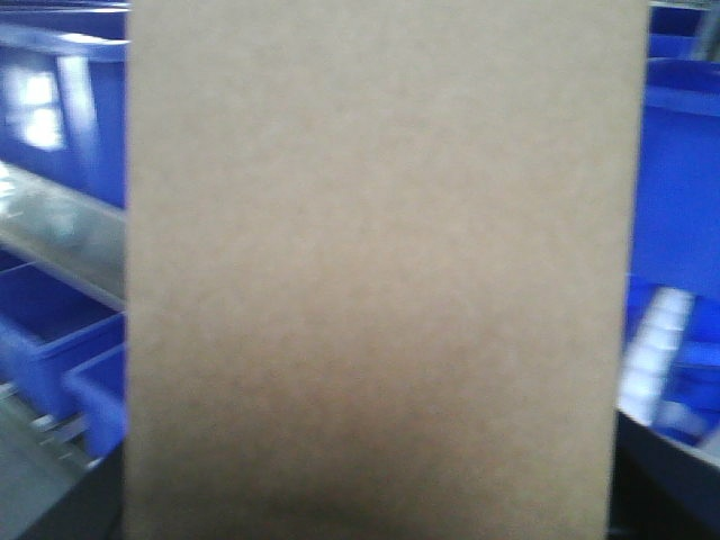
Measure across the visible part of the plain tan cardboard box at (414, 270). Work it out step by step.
Real size ~ 6.6 cm
Endpoints: (127, 270), (624, 270)
Size in pixels = 624 - 127 = 497 px
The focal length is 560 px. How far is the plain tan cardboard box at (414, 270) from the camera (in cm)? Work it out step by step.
Distance = focal length * real size / size in pixels = 560 * 6.6 / 497 = 7.4 cm
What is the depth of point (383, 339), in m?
0.07
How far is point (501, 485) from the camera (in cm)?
7.2
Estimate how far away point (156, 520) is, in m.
0.07
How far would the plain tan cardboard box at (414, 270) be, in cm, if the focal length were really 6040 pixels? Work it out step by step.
Distance = focal length * real size / size in pixels = 6040 * 6.6 / 497 = 80.2 cm
